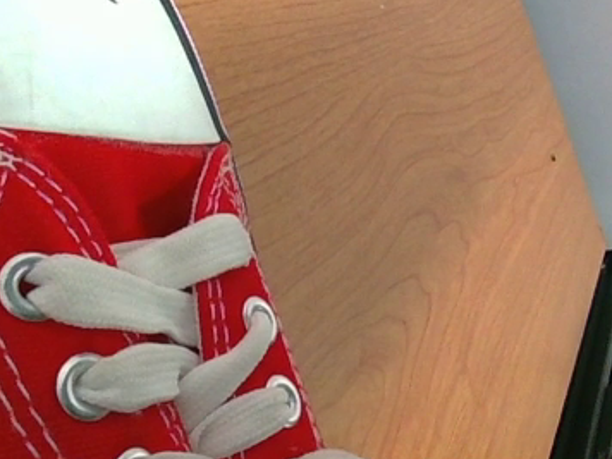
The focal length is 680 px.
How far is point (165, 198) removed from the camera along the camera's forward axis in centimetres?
12.6

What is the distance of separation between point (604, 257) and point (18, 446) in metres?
0.61

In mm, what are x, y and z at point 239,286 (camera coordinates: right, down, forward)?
(-12, 11, 127)

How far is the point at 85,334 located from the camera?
9.7 cm

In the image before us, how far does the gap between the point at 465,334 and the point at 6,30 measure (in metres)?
0.25

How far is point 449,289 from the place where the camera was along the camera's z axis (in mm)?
310

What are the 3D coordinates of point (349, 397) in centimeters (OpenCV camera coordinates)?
(1.5, 5.7, 22.5)

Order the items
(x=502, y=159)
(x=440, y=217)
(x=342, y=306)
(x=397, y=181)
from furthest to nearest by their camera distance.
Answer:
(x=502, y=159) → (x=440, y=217) → (x=397, y=181) → (x=342, y=306)

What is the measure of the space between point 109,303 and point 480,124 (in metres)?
0.34

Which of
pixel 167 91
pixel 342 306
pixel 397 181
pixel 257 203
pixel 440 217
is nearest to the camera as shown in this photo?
pixel 167 91

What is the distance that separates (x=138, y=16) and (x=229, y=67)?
0.10 m

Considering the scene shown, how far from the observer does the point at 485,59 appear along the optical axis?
0.44m

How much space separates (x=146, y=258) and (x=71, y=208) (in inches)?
0.63

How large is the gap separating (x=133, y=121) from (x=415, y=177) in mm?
207

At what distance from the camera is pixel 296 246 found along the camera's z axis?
0.735ft

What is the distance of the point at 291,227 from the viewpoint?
0.22 metres

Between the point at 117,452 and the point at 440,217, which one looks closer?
the point at 117,452

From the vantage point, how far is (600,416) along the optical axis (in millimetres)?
440

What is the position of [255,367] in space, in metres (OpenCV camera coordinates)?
(-0.009, 0.025, 0.119)

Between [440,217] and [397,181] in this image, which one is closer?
[397,181]

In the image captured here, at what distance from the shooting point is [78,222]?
4.02 inches

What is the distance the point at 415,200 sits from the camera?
0.30 m

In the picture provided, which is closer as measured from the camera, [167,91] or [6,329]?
[6,329]
